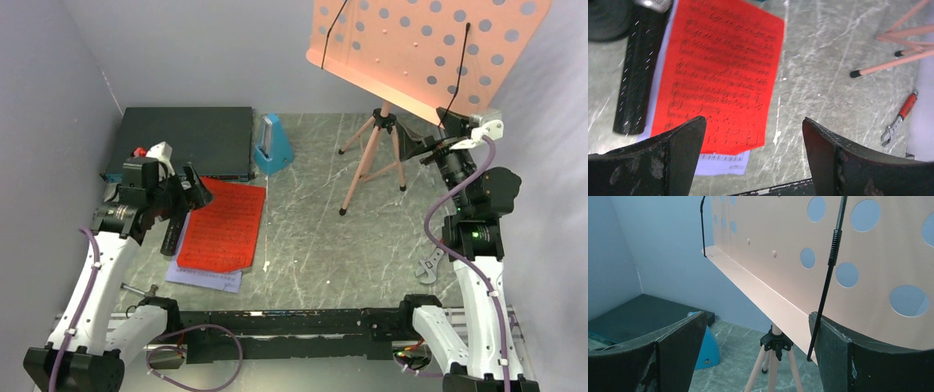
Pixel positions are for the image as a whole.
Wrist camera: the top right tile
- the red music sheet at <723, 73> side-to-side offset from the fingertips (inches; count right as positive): -2.6
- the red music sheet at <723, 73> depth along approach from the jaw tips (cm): 16.7
